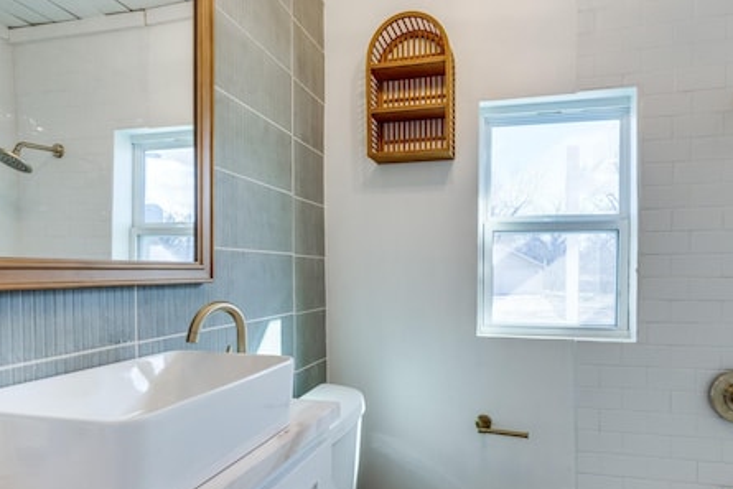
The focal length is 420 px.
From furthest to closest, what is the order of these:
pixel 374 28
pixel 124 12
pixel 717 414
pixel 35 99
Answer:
pixel 374 28 > pixel 717 414 > pixel 124 12 > pixel 35 99

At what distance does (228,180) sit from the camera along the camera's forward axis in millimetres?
1239

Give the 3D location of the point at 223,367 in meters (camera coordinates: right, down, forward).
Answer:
(-0.30, 0.27, 0.93)

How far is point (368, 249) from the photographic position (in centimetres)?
174

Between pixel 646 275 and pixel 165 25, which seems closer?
pixel 165 25

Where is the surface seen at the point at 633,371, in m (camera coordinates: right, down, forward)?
(0.96, 0.46, 1.36)

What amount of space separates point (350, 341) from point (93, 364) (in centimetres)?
100

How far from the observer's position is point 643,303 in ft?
4.50

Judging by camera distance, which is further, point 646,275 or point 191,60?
point 646,275

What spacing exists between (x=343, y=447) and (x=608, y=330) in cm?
109

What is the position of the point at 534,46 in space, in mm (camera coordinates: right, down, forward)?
(643, -737, 1557)

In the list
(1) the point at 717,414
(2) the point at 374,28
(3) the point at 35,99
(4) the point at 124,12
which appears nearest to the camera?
(3) the point at 35,99

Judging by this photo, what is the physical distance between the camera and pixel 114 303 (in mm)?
918

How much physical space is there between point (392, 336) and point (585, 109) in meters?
1.18

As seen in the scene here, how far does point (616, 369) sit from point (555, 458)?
1.32 feet

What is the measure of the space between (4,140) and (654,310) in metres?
1.75

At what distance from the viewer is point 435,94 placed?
162 centimetres

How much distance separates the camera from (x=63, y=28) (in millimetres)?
866

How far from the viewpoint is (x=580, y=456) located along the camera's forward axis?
55.2 inches

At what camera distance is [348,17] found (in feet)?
5.95

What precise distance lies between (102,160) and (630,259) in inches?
64.1

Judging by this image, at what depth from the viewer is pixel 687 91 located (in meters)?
1.36
